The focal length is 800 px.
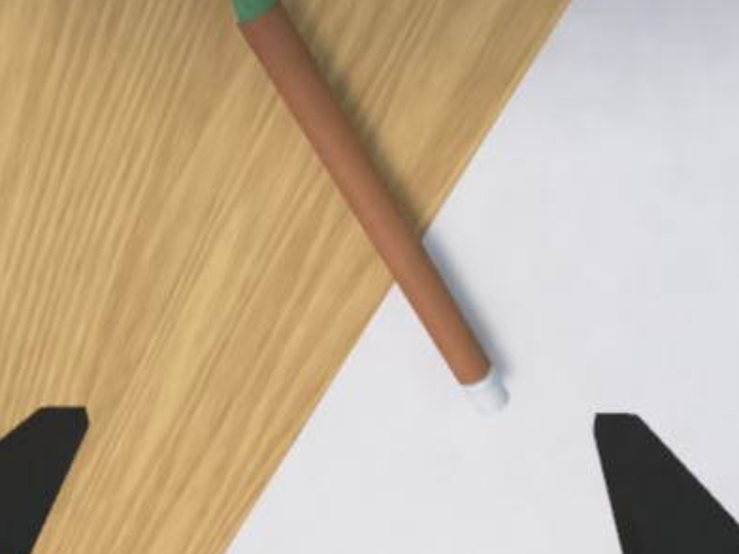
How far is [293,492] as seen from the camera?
0.840 feet

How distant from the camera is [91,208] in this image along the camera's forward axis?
0.653 ft

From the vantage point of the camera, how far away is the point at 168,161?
0.190 m

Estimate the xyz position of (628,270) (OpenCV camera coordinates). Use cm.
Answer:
(6.7, -0.2, 20.0)

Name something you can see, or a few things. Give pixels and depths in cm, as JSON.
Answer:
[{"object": "pen", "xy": [357, 176], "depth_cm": 17.7}]

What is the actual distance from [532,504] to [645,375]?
0.061 meters

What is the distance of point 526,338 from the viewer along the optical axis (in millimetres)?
215

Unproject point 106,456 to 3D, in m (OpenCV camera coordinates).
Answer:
(-0.078, 0.054, 0.249)

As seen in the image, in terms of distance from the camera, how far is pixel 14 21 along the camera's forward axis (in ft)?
0.570

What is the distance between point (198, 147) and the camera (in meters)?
0.188

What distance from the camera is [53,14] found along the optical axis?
172 millimetres

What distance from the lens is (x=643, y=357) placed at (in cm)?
21.6
